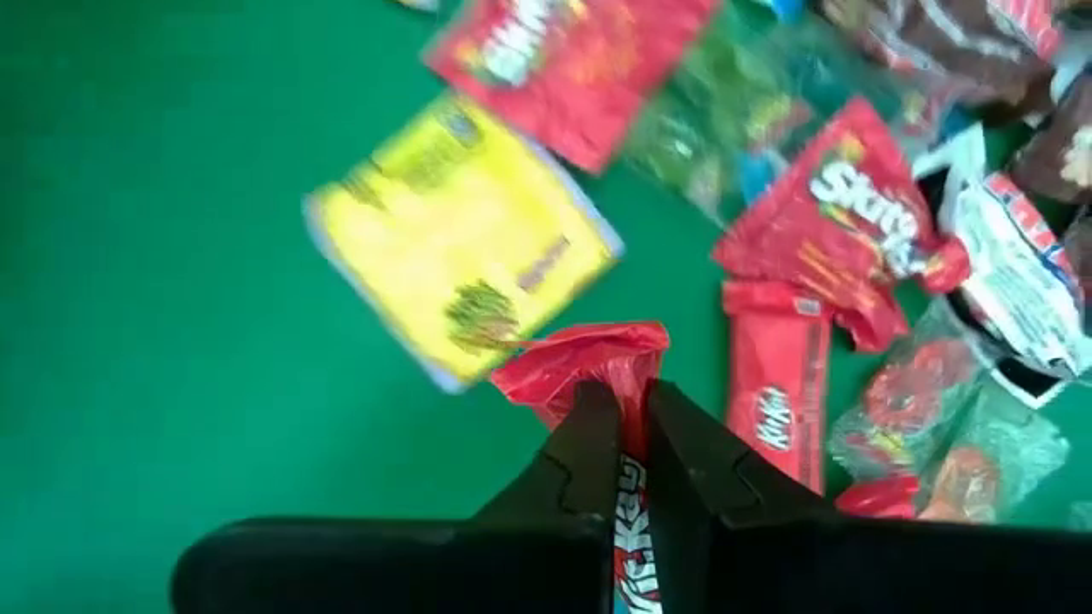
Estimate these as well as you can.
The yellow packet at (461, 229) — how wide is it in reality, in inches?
approx. 3.1 in
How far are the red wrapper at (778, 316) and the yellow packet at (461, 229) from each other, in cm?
approx. 11.3 cm
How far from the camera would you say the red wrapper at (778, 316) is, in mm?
approx. 191 mm
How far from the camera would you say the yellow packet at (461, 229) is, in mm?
approx. 186 mm
